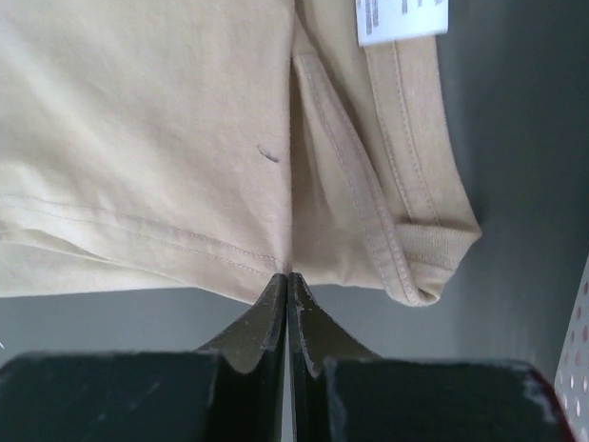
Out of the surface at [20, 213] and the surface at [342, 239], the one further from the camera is the surface at [20, 213].
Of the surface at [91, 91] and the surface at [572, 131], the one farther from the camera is the surface at [91, 91].
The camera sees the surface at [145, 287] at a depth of 21.4 centimetres.
